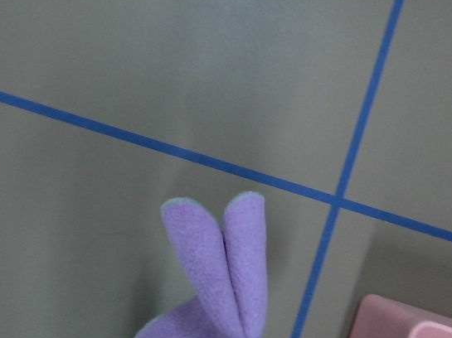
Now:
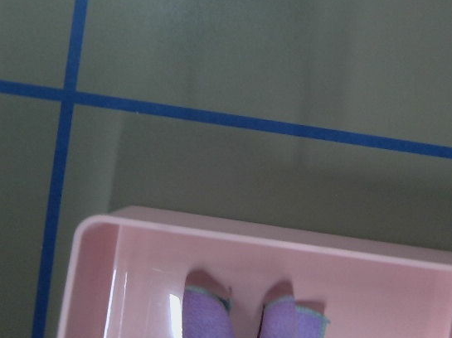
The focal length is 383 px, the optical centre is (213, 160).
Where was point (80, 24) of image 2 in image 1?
[355, 147]
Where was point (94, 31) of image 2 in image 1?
[364, 154]
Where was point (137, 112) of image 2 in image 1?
[386, 221]
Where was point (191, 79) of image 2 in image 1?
[430, 202]
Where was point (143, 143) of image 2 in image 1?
[387, 247]
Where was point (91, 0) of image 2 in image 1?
[366, 130]
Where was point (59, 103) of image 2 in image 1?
[328, 205]
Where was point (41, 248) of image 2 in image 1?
[297, 319]
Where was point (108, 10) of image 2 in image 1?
[377, 139]
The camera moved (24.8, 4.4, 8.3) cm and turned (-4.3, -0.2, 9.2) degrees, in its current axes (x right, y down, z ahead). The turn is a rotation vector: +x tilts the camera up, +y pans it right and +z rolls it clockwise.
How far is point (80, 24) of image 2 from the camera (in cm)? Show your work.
Same point in image 1: (355, 147)
Lens distortion: small
Without the rotation = (355, 147) rotated by (4.3, 0.2, -9.2) degrees = (351, 95)
Disparity in x = 351 - 80 = 271 px
Pixels from centre = 351 - 213 = 138 px
Depth = (focal length * move right - pixels from centre * move ahead) / disparity = (383 * 24.8 - 138 * 8.3) / 271 = (9498.4 - 1145.4) / 271 = 8353 / 271 = 30.8 cm
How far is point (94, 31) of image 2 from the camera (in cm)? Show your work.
Same point in image 1: (364, 154)
Lens distortion: small
Without the rotation = (364, 154) rotated by (4.3, 0.2, -9.2) degrees = (361, 101)
Disparity in x = 361 - 94 = 267 px
Pixels from centre = 361 - 213 = 148 px
Depth = (focal length * move right - pixels from centre * move ahead) / disparity = (383 * 24.8 - 148 * 8.3) / 267 = (9498.4 - 1228.4) / 267 = 8270 / 267 = 31.0 cm
